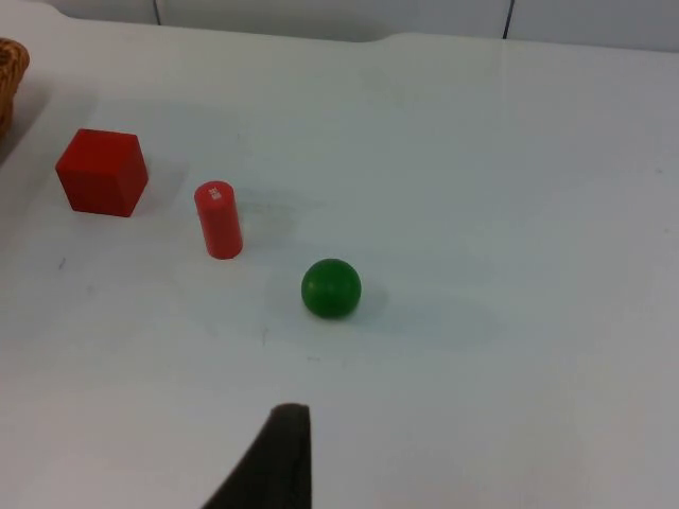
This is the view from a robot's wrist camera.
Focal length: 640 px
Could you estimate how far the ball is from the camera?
17.8 in
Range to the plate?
I don't see a plate.
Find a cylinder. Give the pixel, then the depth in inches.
(220, 220), 18.8 in
